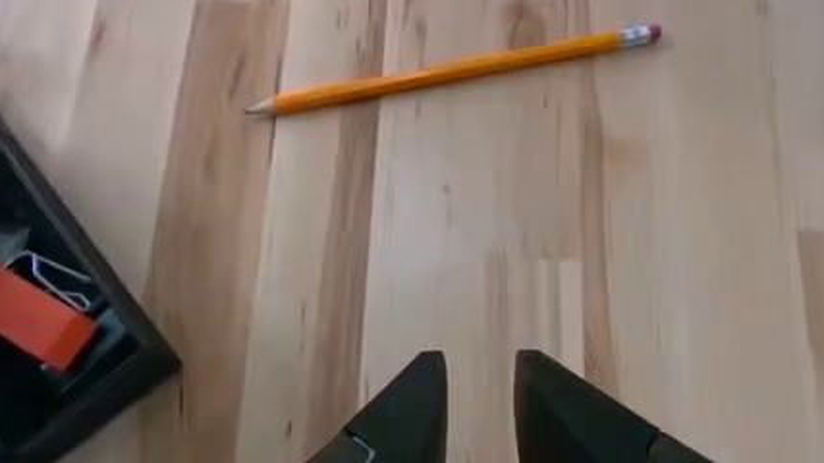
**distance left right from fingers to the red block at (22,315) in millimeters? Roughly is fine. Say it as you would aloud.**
one hundred sixty millimetres to the left

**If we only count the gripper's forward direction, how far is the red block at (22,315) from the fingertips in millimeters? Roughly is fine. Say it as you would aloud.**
one hundred nine millimetres

